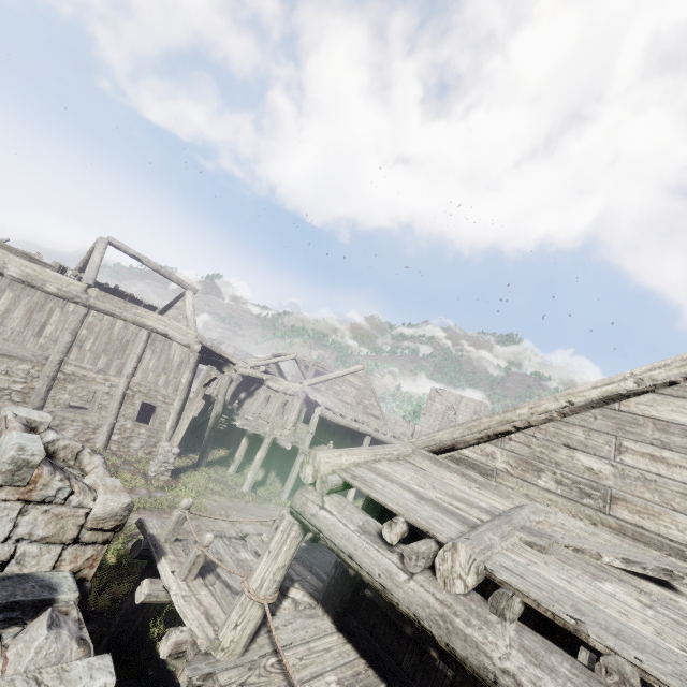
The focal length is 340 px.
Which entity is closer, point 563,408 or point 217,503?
point 563,408

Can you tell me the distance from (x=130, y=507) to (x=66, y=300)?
1233 centimetres

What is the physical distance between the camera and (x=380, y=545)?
3.85m

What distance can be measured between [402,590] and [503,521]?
4.86ft

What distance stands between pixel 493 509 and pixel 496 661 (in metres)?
2.11

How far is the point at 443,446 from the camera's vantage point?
6277 millimetres

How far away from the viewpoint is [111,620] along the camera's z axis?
20.9 feet

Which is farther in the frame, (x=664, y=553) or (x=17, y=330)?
(x=17, y=330)

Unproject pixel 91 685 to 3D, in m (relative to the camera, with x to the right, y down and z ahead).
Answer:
(-2.04, 2.77, 2.78)

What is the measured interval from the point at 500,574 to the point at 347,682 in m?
3.24

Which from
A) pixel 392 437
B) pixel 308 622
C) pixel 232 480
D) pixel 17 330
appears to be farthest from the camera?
pixel 392 437

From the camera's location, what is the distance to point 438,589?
3.28 m

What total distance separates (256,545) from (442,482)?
4507 millimetres

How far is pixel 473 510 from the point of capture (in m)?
4.37

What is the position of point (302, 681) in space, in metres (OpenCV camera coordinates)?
(-0.53, 4.33, 4.41)

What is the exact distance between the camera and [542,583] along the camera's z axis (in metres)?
3.11

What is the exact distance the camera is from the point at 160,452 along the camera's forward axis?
1395 cm

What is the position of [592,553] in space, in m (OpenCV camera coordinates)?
(2.78, 2.35, 3.84)

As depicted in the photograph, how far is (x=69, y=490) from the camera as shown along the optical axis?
3814 mm

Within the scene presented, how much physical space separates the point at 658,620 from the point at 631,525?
1756 mm

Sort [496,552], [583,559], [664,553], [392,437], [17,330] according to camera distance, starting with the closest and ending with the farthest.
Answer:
[496,552] → [583,559] → [664,553] → [17,330] → [392,437]

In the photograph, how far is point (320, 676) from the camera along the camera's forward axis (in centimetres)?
457

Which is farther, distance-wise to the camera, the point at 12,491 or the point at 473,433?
the point at 473,433
